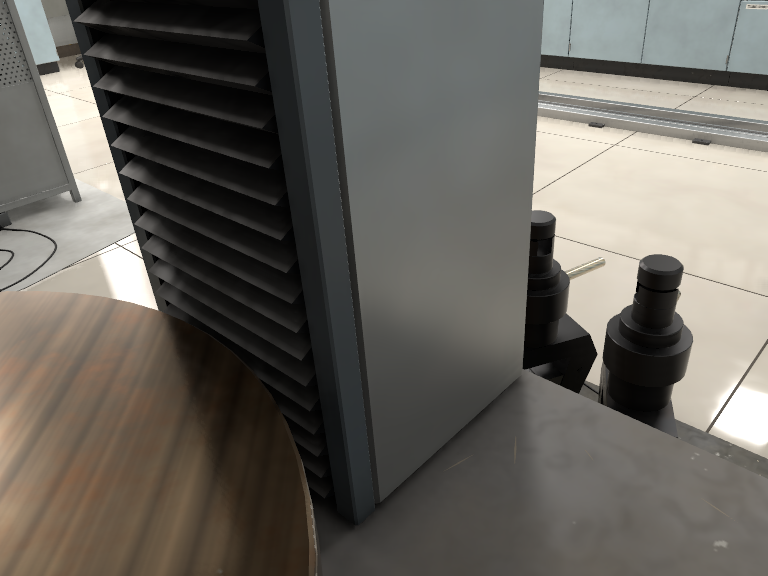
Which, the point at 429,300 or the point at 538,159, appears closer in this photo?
the point at 429,300

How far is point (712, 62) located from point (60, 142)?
279.2 cm

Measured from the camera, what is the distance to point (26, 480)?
300mm

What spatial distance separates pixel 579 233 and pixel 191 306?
1.494m

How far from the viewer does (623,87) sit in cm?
307.1

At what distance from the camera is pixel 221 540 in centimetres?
26.3

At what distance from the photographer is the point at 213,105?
0.316m

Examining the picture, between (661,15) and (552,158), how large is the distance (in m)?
1.271

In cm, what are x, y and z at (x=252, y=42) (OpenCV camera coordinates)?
(-5.6, -10.5, 26.8)

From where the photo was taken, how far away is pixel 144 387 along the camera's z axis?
355mm

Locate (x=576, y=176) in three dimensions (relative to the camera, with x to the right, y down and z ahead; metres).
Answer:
(0.655, -0.379, 2.124)

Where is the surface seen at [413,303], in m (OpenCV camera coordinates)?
(0.018, 0.009, 0.380)

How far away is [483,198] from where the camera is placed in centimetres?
40.1

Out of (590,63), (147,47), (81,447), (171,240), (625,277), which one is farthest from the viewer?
(590,63)

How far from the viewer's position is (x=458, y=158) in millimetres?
368

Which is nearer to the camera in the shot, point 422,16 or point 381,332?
point 422,16

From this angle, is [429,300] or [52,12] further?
[52,12]

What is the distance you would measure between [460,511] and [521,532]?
0.136ft

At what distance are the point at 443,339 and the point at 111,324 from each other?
0.222m

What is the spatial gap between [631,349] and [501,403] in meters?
0.435

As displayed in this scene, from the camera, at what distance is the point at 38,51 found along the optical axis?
14.021ft

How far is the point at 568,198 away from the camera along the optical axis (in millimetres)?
1972

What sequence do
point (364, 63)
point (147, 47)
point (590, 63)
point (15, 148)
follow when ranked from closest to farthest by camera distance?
point (364, 63)
point (147, 47)
point (15, 148)
point (590, 63)
